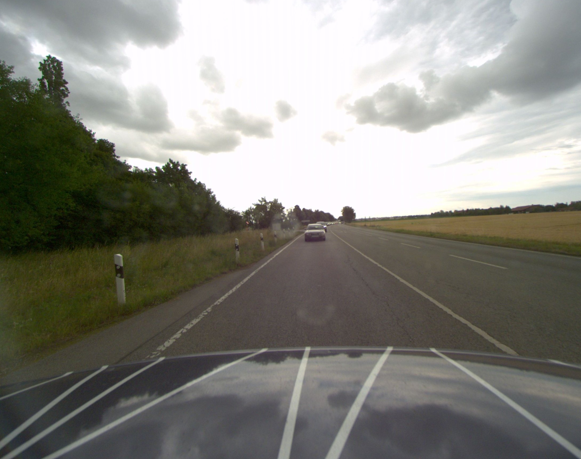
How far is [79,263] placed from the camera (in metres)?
10.6

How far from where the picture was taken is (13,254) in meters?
13.3

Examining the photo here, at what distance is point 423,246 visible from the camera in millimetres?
14412

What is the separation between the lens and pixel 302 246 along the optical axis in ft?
56.9

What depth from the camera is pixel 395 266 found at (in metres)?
8.40

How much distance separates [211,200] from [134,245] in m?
13.7

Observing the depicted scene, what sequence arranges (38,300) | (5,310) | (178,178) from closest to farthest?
(5,310) → (38,300) → (178,178)

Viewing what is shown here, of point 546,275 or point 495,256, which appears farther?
point 495,256

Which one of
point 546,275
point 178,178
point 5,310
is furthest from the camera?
point 178,178

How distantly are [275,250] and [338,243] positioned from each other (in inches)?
222

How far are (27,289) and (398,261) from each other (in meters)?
11.4

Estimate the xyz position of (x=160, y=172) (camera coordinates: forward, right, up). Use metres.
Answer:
(39.14, -19.77, 8.80)

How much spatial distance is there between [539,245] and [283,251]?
13.5 metres

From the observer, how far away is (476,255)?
10.1 m

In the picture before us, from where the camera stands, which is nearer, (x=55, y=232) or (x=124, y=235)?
(x=55, y=232)

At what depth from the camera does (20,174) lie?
11.6 meters

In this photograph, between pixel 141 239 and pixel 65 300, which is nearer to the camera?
pixel 65 300

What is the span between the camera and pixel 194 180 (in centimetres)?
4230

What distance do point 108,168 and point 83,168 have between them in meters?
17.3

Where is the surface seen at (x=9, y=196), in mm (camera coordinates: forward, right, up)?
(11173, -11740, 1412)

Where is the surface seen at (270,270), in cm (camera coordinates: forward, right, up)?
(882, -68, -148)

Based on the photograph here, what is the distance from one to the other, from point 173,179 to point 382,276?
39.6 m

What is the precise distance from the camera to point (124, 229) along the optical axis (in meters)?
17.9
